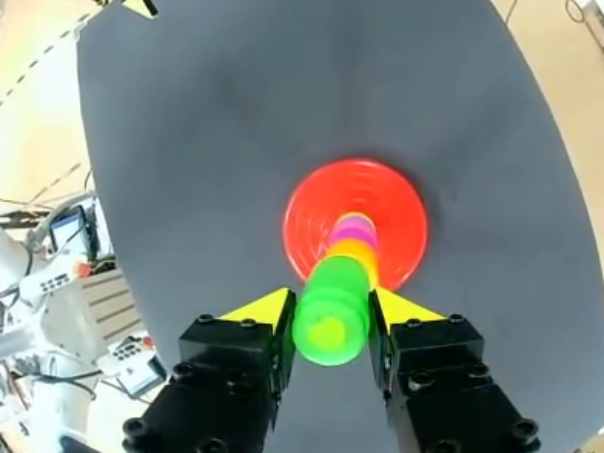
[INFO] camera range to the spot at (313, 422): 42.2 cm
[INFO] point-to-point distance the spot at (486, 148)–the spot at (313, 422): 45.0 cm
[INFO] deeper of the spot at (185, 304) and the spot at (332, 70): the spot at (185, 304)
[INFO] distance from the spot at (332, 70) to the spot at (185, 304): 38.2 cm
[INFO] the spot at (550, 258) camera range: 33.9 cm
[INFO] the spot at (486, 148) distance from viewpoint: 34.7 cm
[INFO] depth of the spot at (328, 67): 37.9 cm
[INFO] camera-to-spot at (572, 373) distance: 33.7 cm
